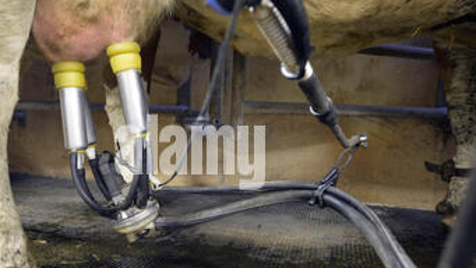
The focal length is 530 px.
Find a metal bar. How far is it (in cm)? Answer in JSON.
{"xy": [342, 109], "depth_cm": 162.9}
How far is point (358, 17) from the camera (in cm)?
100.2
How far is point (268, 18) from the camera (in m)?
0.607
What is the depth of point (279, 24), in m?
0.617
